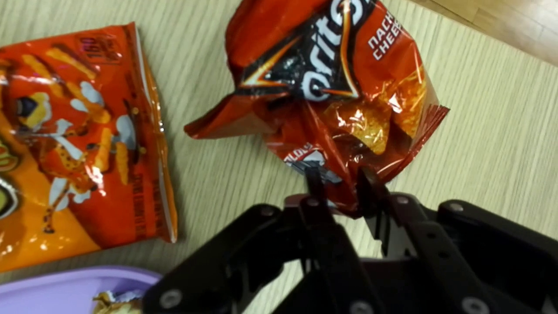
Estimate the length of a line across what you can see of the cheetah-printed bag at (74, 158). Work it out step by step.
True span ≈ 10.2 cm
Edge pixels: (53, 36), (91, 252)
Apparent span = √((91 - 53)² + (252 - 36)²) = 219 px
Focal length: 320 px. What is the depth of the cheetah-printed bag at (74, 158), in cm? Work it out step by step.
Distance = focal length · true span / apparent span = 320 · 10.2 / 219 = 14.9 cm
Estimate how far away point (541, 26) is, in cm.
111.0
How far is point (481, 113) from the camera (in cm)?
22.3
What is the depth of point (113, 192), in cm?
15.5
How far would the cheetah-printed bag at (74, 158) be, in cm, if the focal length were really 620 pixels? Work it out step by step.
Distance = focal length · true span / apparent span = 620 · 10.2 / 219 = 28.9 cm
